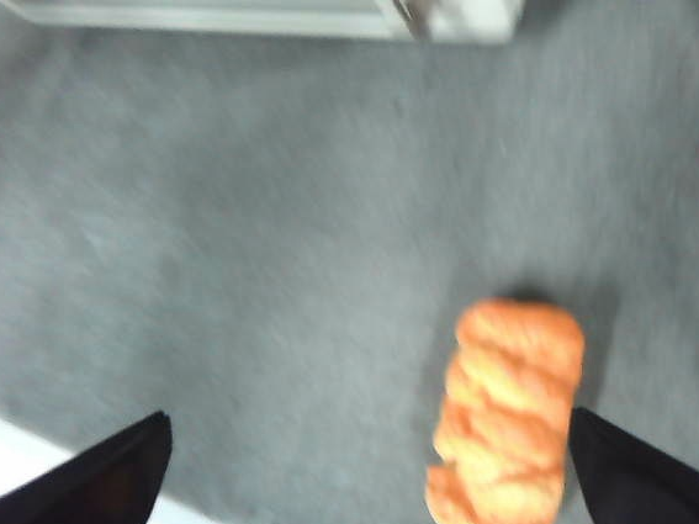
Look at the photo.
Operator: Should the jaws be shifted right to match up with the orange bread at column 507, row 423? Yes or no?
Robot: Yes
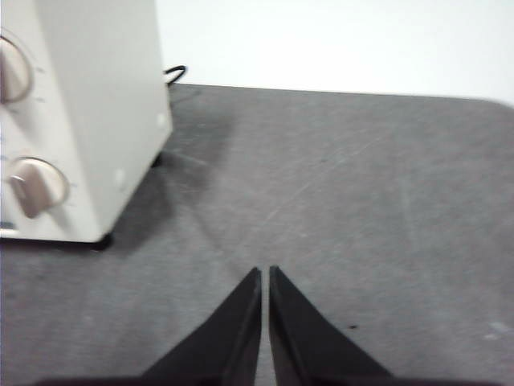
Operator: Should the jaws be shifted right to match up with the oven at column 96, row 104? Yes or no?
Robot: No
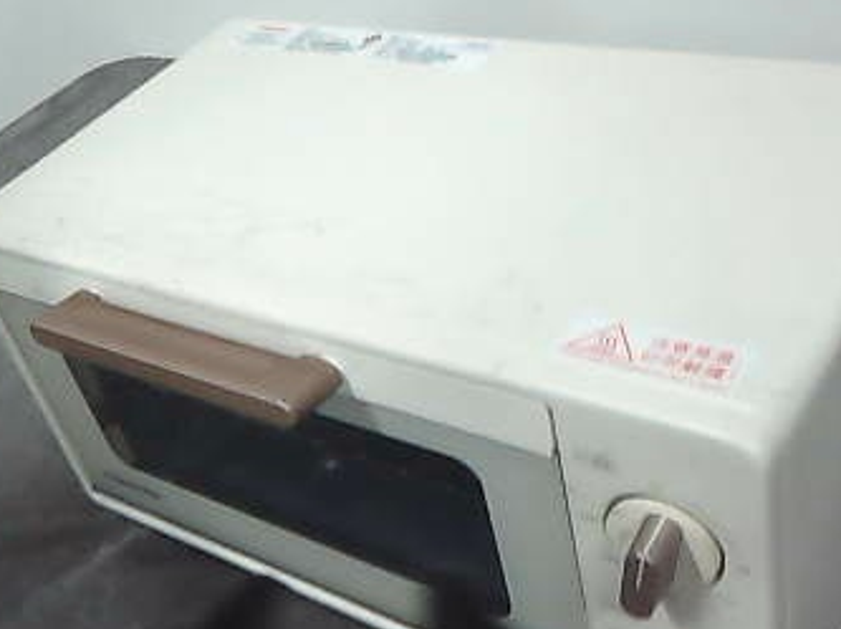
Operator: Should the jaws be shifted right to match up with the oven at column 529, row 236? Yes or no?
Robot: Yes
